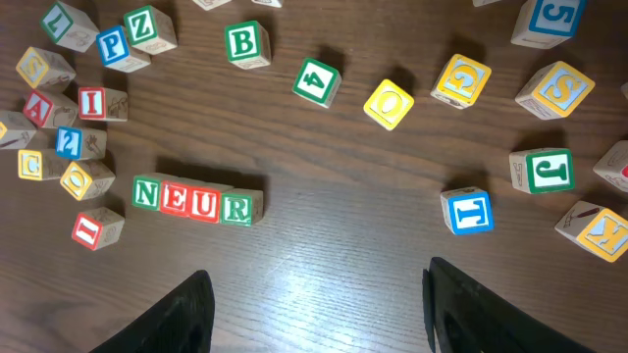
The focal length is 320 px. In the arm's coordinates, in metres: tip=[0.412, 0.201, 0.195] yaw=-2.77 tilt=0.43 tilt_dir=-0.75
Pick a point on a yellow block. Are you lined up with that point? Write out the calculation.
Yellow block: at (602, 236)
Going straight down, the gripper lands at: (355, 203)
Offset right in the image ≈ 0.180 m
Offset up in the image ≈ -0.013 m
Image right, in the arm's axes = (cos(yaw), sin(yaw)) = (cos(-2.77), sin(-2.77)) = (-0.932, -0.363)
Image up, in the arm's axes = (-sin(yaw), cos(yaw)) = (0.363, -0.932)
Move = offset right · image right + offset up · image up = 0.180 · (-0.932, -0.363) + (-0.013) · (0.363, -0.932) = (-0.172, -0.053) m
Goal = tip + move = (0.412, 0.201) + (-0.172, -0.053) = (0.240, 0.148) m
Length of the move = √((-0.172)² + (-0.053)²) = 0.180 m
Lined up (within 0.02 m)? 0.180 ≥ 0.02, so no
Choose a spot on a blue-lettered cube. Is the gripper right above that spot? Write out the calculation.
Blue-lettered cube: at (465, 202)
Going straight down, the gripper lands at: (355, 203)
Offset right in the image ≈ 0.087 m
Offset up in the image ≈ 0.008 m
Image right, in the arm's axes = (cos(yaw), sin(yaw)) = (cos(-2.77), sin(-2.77)) = (-0.932, -0.363)
Image up, in the arm's axes = (-sin(yaw), cos(yaw)) = (0.363, -0.932)
Move = offset right · image right + offset up · image up = 0.087 · (-0.932, -0.363) + 0.008 · (0.363, -0.932) = (-0.078, -0.039) m
Goal = tip + move = (0.412, 0.201) + (-0.078, -0.039) = (0.334, 0.162) m
Length of the move = √((-0.078)² + (-0.039)²) = 0.087 m
Lined up (within 0.02 m)? 0.087 ≥ 0.02, so no
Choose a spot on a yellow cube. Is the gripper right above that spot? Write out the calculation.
Yellow cube: at (389, 104)
Going straight down, the gripper lands at: (355, 203)
Offset right in the image ≈ 0.027 m
Offset up in the image ≈ 0.084 m
Image right, in the arm's axes = (cos(yaw), sin(yaw)) = (cos(-2.77), sin(-2.77)) = (-0.932, -0.363)
Image up, in the arm's axes = (-sin(yaw), cos(yaw)) = (0.363, -0.932)
Move = offset right · image right + offset up · image up = 0.027 · (-0.932, -0.363) + 0.084 · (0.363, -0.932) = (0.005, -0.088) m
Goal = tip + move = (0.412, 0.201) + (0.005, -0.088) = (0.417, 0.113) m
Length of the move = √(0.005² + (-0.088)²) = 0.088 m
Lined up (within 0.02 m)? 0.088 ≥ 0.02, so no
